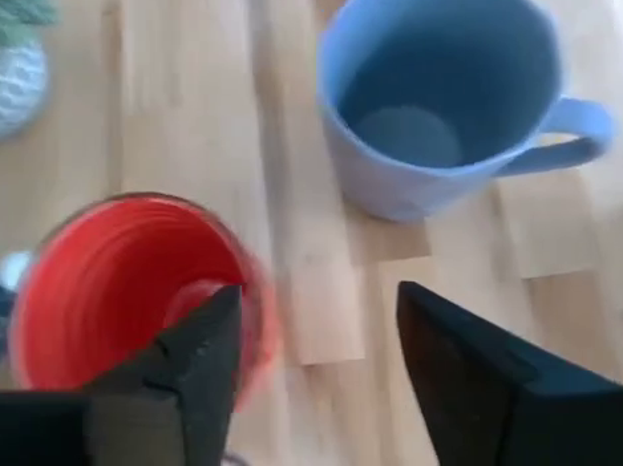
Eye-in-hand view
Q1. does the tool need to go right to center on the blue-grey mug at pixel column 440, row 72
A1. yes

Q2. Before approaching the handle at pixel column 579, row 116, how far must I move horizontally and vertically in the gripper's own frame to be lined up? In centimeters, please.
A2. The in-plane displacement from the gripper axis to the handle at pixel column 579, row 116 amounts to 10.1 centimeters to the right and 3.9 centimeters up.

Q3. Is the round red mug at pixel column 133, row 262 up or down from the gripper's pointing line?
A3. For pointing at the round red mug at pixel column 133, row 262, the required vertical shift in gripper coordinates is down.

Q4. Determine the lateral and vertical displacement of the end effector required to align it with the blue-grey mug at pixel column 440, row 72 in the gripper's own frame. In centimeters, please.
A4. To line the gripper up with the blue-grey mug at pixel column 440, row 72 in its own frame, it should move 6.7 centimeters to the right and 5.3 centimeters up.

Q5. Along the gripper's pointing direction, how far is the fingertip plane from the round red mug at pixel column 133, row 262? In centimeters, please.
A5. The round red mug at pixel column 133, row 262 is 7.3 centimeters ahead.

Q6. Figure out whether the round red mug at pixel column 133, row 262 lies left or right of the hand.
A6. Going by the photo, left.

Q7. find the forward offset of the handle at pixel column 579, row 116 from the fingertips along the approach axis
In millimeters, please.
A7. Looks like 70 millimeters.

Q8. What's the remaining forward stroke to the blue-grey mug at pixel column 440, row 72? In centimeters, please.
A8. Looks like 12.8 centimeters.

